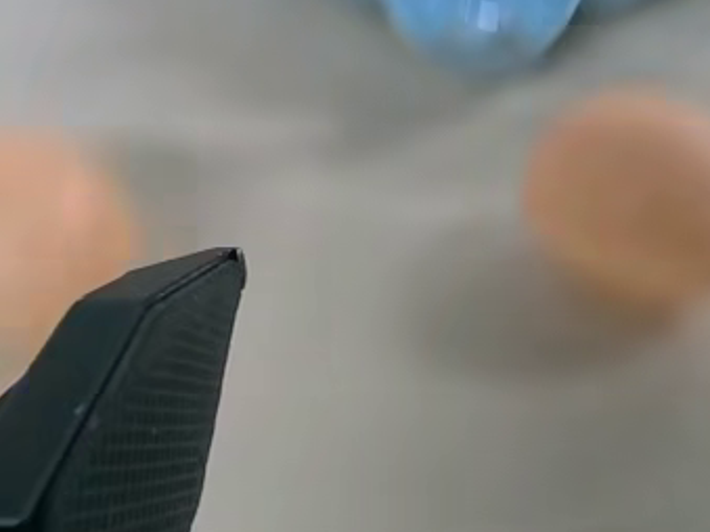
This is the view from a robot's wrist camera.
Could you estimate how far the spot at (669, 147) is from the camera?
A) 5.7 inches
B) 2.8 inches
A

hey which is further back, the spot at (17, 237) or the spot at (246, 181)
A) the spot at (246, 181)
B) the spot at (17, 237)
A

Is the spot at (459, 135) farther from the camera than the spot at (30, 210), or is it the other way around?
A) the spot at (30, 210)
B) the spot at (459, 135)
B

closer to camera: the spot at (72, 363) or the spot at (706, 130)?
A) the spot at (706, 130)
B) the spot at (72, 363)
B

